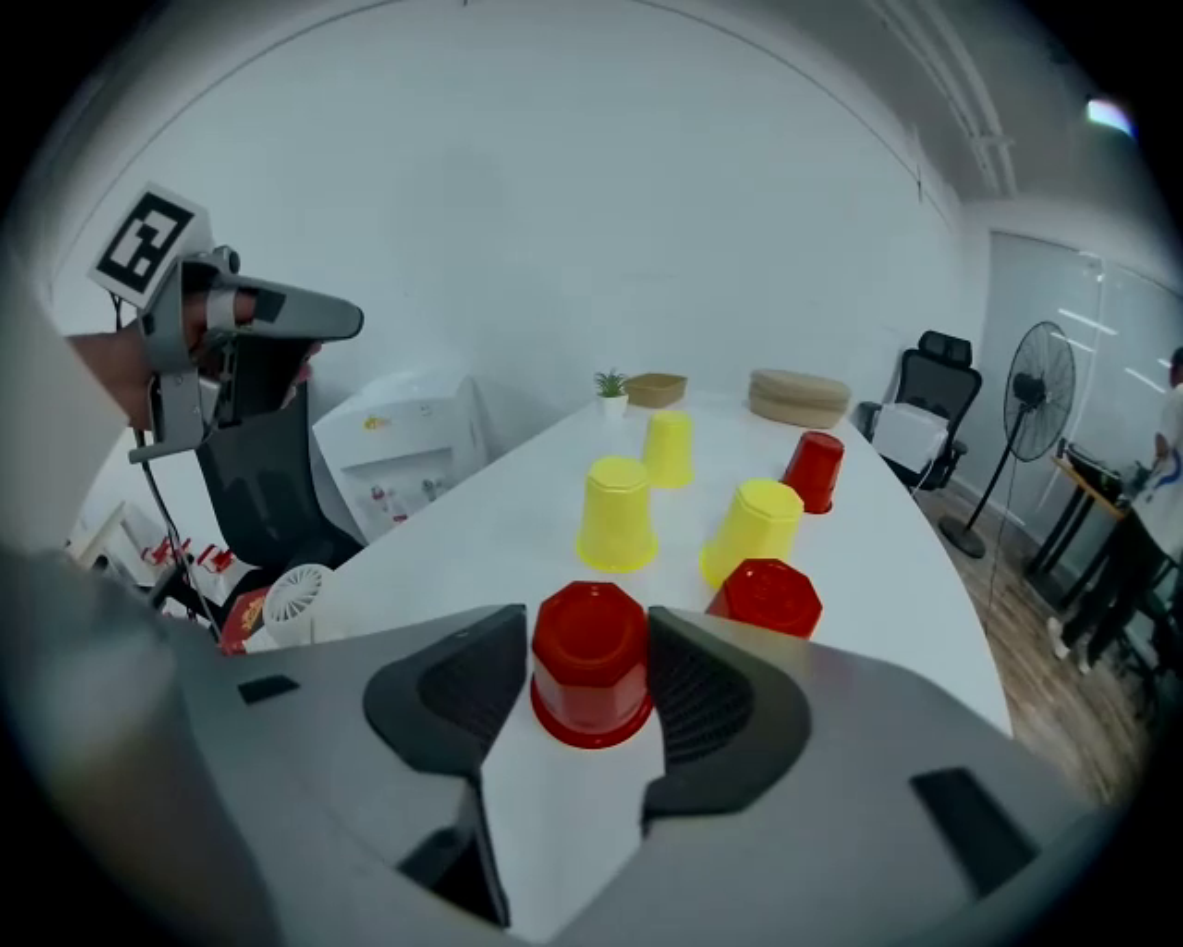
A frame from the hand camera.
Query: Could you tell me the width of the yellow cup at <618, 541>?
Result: 5.0 cm.
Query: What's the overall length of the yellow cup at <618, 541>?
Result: 9.4 cm.
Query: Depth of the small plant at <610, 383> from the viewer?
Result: 52.1 cm.
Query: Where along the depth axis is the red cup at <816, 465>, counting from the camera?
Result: 25.3 cm.
